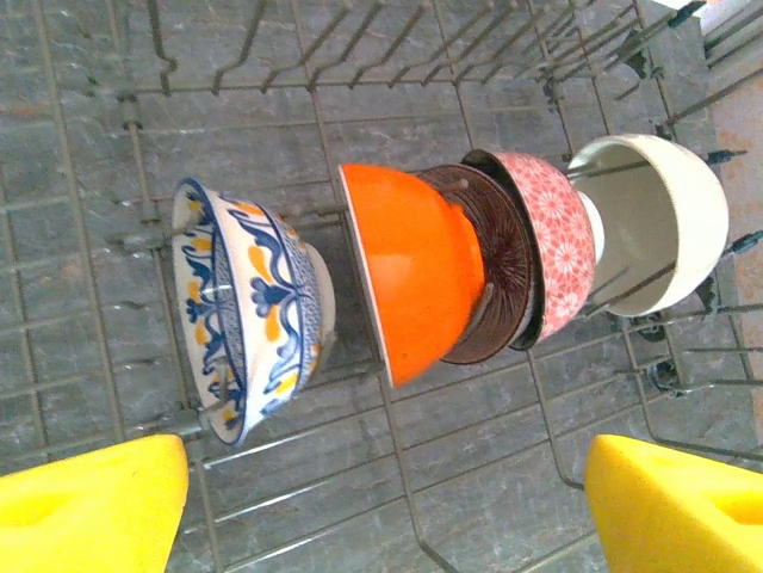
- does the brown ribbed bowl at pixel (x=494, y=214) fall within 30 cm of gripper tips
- Yes
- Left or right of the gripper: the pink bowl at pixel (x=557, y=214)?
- Right
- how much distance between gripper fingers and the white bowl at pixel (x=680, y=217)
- 22.8 cm
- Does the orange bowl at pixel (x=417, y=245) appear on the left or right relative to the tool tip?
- Right
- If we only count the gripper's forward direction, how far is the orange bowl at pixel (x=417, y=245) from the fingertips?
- 11.9 cm
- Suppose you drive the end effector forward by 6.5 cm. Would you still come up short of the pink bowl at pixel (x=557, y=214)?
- Yes
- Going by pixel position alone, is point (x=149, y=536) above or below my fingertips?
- Below
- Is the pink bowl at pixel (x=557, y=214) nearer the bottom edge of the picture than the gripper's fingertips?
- No
